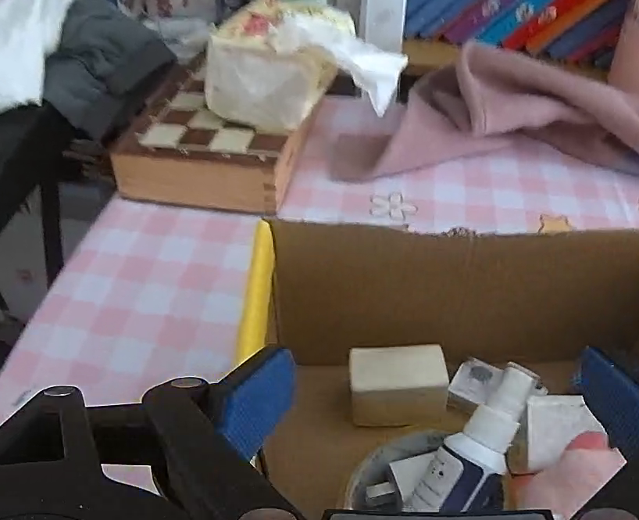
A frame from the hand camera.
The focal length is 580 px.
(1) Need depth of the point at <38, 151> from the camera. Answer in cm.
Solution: about 54.5cm
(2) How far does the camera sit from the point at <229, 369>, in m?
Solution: about 0.367m
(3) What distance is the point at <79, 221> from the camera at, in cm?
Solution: about 93.0cm
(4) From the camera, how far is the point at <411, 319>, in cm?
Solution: about 32.9cm
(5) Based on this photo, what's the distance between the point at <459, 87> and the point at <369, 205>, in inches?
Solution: about 6.5in
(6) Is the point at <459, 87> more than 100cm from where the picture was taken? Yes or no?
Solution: no
